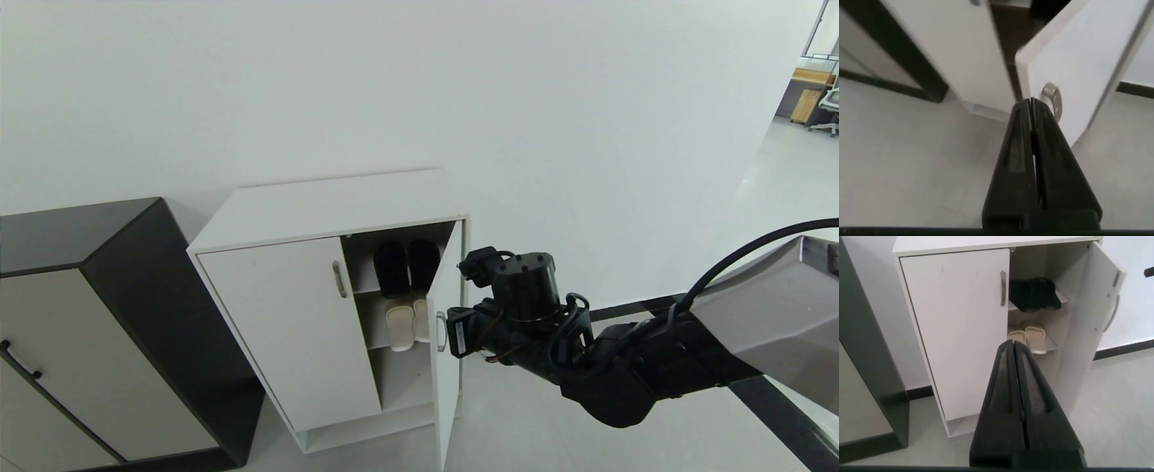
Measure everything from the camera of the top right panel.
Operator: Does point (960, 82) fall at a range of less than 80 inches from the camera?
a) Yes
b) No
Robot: a
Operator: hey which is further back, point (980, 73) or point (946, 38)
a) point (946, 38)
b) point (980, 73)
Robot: b
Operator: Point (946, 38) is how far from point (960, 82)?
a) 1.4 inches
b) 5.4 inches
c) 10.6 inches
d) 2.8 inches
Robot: c
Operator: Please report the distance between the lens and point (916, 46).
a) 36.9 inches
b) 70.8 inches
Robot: a
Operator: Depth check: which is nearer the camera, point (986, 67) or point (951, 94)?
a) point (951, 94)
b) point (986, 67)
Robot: b
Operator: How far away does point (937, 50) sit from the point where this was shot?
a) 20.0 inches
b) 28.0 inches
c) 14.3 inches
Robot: b
